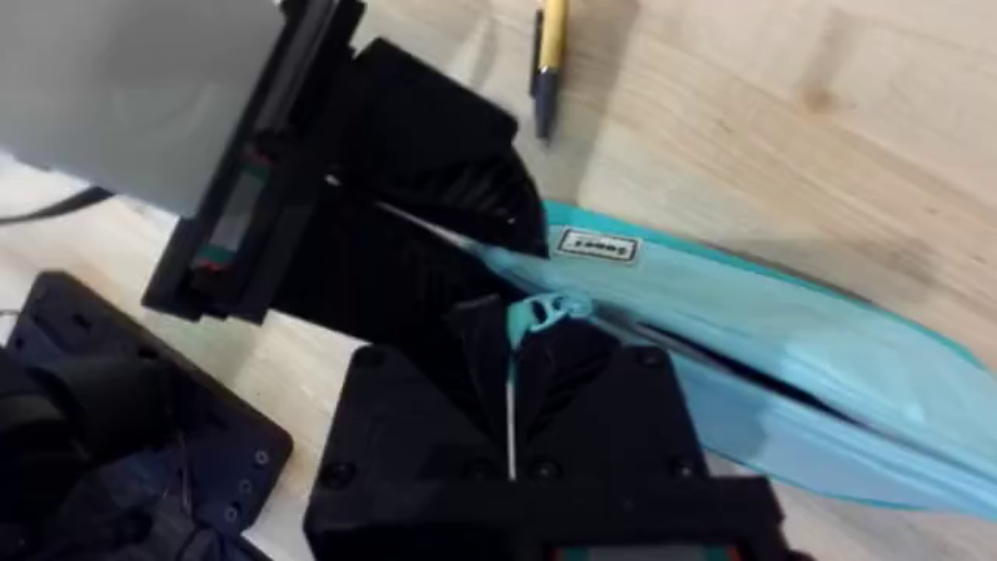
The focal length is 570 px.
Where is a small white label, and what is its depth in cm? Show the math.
Position in the image: (589, 243)
Edge pixels: (560, 240), (637, 252)
Size in the image = sqrt((637 - 560)^2 + (252 - 240)^2) = 78 px
Real size: about 3.2 cm
Distance = focal length * real size / size in the image = 570 * 3.2 / 78 = 23.4 cm
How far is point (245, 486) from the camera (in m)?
0.325
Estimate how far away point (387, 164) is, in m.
0.167
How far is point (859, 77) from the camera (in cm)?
25.9
